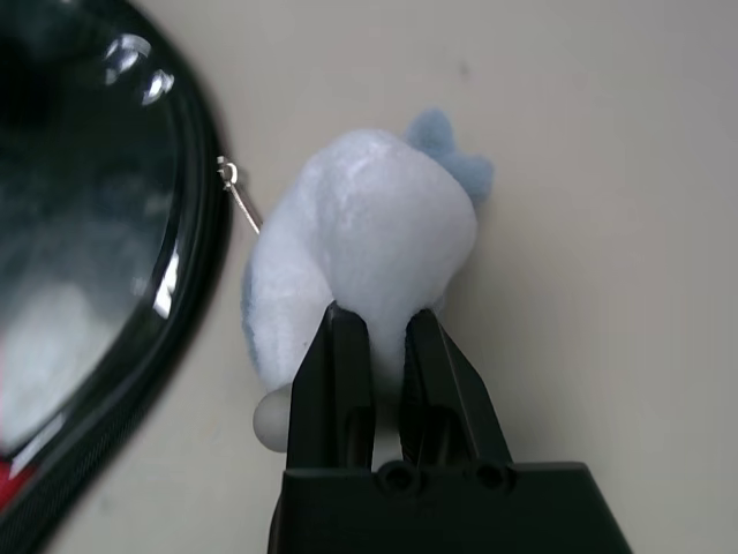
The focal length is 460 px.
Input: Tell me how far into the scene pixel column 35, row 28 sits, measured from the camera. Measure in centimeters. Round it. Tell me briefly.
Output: Pixel column 35, row 28 sits 18 centimeters from the camera.
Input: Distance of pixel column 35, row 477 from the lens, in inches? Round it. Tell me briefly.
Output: The camera is separated from pixel column 35, row 477 by 6 inches.
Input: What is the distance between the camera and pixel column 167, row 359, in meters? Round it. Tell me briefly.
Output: Seen from the camera, pixel column 167, row 359 lies at a depth of 0.18 meters.
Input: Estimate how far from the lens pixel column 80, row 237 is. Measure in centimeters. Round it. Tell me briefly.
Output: The distance from the camera to pixel column 80, row 237 is 18 centimeters.
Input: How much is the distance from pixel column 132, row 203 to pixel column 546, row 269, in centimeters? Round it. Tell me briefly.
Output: distance from pixel column 132, row 203 to pixel column 546, row 269 is roughly 18 centimeters
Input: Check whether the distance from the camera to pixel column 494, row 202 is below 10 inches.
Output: yes
